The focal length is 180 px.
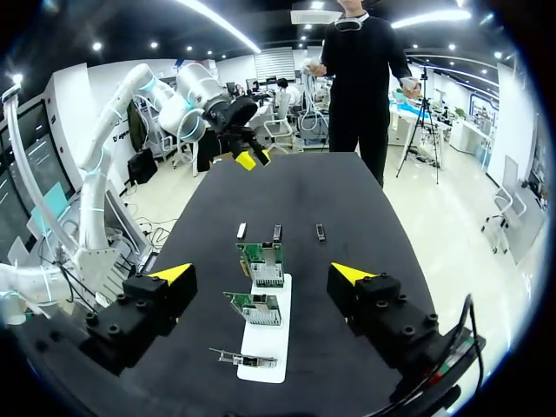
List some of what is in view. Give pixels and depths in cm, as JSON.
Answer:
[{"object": "stand", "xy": [261, 352], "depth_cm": 23.8}]

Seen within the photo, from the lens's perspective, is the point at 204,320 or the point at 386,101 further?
the point at 386,101

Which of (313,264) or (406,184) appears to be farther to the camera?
(406,184)

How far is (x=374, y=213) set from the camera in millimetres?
451

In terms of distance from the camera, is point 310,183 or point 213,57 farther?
point 213,57

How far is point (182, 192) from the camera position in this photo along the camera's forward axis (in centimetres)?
226.0

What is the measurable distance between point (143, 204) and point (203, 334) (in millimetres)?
2546

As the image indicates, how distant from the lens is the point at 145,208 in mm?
2098

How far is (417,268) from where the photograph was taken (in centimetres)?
29.3

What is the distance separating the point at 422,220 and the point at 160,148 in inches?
172.51

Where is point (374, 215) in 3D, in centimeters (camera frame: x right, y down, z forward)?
(29.4, 3.6, 44.3)

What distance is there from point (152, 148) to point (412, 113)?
460.5 centimetres

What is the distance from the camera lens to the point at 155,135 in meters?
3.031

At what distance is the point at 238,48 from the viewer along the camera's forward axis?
4.310 m

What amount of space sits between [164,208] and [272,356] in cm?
223.4

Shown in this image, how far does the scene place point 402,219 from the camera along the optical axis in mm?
1367

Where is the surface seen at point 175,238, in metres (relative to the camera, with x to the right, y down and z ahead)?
(-0.275, 0.107, 0.495)

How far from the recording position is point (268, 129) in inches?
85.79
